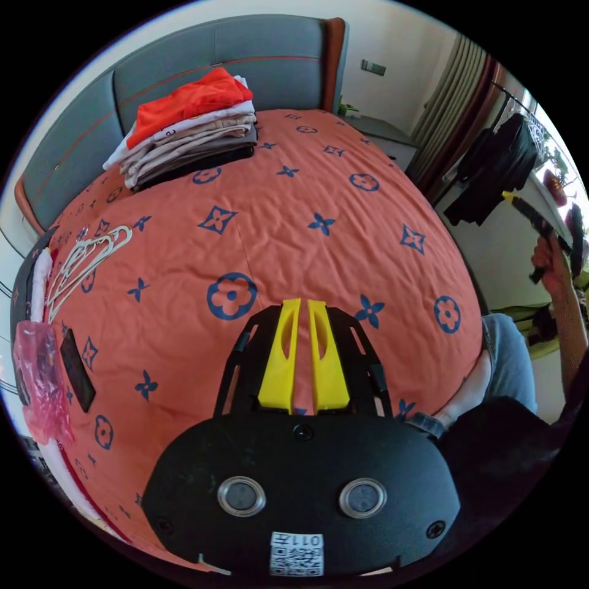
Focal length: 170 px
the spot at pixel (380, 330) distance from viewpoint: 23 centimeters.
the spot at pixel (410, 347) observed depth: 22 centimeters.
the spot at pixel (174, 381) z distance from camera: 18 centimeters.
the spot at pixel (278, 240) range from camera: 26 centimeters.
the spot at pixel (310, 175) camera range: 32 centimeters.
